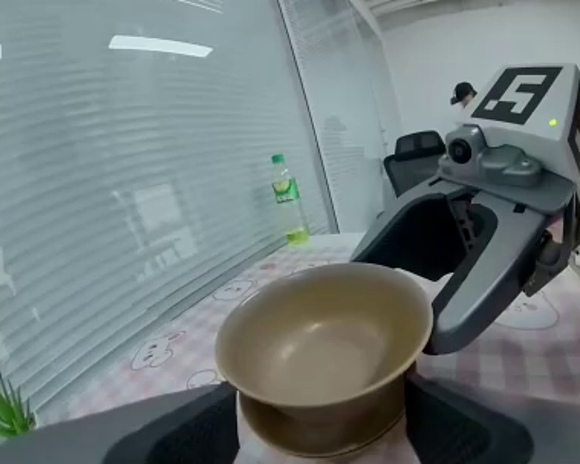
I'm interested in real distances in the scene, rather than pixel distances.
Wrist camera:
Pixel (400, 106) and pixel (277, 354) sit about ten feet from each other.
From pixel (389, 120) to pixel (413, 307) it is seven feet.
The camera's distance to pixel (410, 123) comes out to eight feet.
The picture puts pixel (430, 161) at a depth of five feet.
